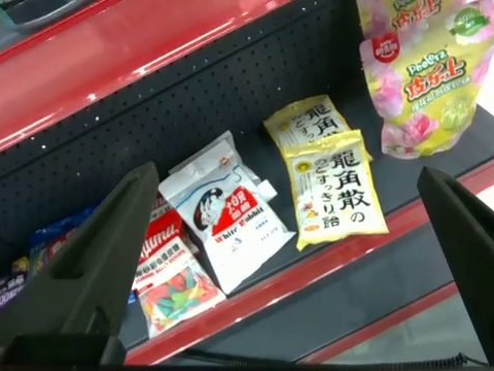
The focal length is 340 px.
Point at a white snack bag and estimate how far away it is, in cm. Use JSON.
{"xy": [209, 191], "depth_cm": 55.6}
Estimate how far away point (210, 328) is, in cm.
52.0
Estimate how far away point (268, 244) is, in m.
0.516
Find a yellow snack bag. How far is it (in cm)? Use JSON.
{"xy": [334, 197], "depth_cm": 51.8}
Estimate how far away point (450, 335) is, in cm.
83.9
